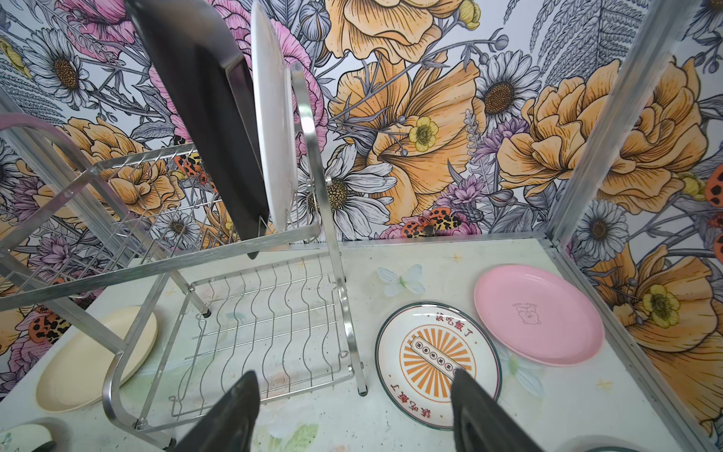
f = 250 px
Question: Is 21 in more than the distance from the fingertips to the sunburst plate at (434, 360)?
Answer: Yes

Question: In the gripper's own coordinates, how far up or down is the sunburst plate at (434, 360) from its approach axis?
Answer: Down 11.0 in

